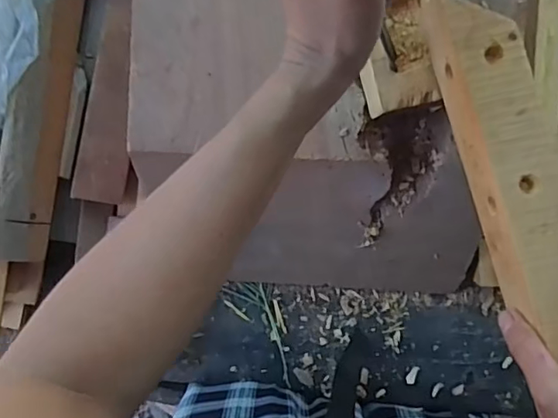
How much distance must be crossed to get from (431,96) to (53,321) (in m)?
0.296

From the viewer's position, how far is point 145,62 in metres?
0.449

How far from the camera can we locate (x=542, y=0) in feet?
1.699

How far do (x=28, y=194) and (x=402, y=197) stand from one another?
0.371 m

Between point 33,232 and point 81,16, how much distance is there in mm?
235

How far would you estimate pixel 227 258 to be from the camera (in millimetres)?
287

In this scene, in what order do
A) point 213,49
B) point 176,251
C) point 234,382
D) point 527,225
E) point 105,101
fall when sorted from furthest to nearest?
1. point 234,382
2. point 105,101
3. point 213,49
4. point 527,225
5. point 176,251

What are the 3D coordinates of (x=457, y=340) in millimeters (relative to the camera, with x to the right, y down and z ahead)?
(198, 145, 610)

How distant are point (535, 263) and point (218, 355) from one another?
39.3 centimetres

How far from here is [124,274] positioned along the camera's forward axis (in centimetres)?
26.7

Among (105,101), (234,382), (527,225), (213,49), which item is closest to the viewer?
(527,225)

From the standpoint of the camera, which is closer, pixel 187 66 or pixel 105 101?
pixel 187 66

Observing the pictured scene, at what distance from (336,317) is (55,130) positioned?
36.5 centimetres

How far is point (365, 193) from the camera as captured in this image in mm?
483

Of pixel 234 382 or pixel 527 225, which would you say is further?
pixel 234 382

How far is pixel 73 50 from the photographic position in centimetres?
57.2

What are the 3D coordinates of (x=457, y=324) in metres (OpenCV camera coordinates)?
(0.198, 0.127, 0.610)

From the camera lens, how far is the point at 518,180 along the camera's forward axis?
1.102 feet

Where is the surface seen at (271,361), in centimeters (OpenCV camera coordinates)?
(-0.9, 17.2, 62.2)

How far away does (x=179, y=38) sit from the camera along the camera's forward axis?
444mm

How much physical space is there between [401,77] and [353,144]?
0.071 m

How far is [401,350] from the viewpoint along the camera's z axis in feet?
2.000

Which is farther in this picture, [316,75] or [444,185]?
[444,185]
